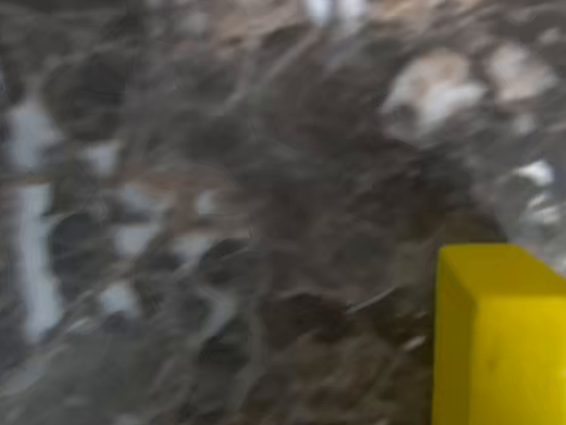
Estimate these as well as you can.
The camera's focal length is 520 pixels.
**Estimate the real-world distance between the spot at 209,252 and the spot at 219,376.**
2.1 cm.

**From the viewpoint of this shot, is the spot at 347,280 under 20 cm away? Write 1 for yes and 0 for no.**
1

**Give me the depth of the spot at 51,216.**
9.3 cm.

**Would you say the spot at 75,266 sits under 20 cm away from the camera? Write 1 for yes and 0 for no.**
1

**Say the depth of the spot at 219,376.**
9.3 cm.

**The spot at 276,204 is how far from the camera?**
8.8 cm.

